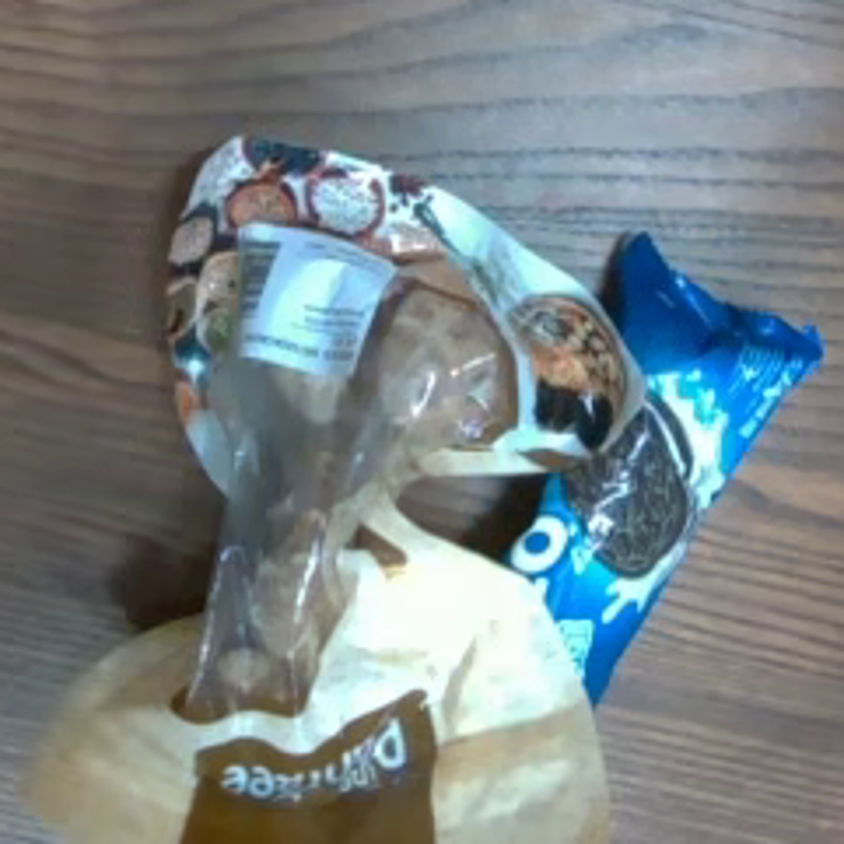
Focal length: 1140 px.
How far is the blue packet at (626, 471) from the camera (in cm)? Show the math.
Physical span ≈ 9.4 cm
Edges: (549, 609), (721, 303)
Apparent span = √((721 - 549)² + (609 - 303)²) = 351 px
Distance = focal length × physical span / apparent span = 1140 × 9.4 / 351 = 30.5 cm
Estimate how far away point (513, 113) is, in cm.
32.4
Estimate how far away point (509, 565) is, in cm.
30.2
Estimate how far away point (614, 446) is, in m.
0.295
